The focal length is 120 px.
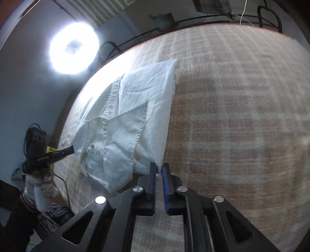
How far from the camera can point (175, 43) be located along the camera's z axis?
0.888 feet

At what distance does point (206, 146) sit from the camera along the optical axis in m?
0.140

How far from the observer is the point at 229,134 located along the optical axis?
13.2cm

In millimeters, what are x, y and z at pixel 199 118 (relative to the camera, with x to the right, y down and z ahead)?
(62, -23, 159)

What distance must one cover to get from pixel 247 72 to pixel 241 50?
9.3 centimetres

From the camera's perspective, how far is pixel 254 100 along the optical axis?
127 mm

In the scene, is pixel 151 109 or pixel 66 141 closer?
pixel 151 109

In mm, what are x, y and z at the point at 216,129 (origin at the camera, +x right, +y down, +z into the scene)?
(80, -7, 143)

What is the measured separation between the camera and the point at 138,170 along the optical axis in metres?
0.139

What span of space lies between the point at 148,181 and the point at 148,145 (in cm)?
5.3

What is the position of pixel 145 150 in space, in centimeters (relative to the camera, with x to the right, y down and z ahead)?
(-1.1, 1.8, 13.8)

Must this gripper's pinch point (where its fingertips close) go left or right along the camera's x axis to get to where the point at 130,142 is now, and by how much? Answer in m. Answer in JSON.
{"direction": "left", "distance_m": 0.032}

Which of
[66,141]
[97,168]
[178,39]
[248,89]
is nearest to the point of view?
[248,89]

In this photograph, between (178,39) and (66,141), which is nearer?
(178,39)

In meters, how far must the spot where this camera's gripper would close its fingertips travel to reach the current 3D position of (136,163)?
0.025

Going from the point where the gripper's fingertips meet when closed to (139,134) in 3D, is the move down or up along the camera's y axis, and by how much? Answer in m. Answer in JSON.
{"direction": "up", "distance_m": 0.036}

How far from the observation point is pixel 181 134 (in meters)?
0.162

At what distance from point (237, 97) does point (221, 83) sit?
3.7cm

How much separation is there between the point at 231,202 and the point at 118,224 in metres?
0.124

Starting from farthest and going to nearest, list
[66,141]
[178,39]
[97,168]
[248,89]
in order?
[66,141] > [178,39] > [97,168] > [248,89]

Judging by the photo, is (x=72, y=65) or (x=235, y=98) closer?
(x=235, y=98)

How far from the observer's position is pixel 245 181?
0.103m

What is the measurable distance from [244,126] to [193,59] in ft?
0.587

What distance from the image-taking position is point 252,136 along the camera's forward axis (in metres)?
0.115

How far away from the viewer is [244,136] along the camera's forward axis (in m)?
0.122

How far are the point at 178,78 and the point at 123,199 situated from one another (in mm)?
213

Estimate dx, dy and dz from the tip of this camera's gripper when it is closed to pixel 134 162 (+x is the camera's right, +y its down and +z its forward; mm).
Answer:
(-26, -2, 11)
